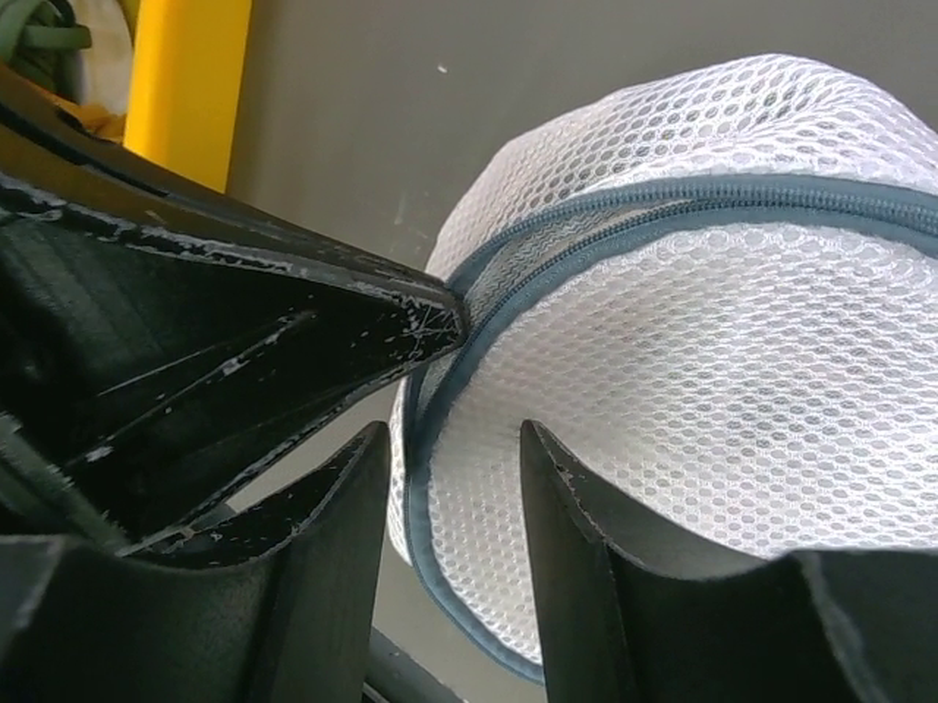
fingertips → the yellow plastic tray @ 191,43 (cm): 19.9
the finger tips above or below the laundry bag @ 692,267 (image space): below
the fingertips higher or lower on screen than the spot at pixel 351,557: higher
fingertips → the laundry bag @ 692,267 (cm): 7.0
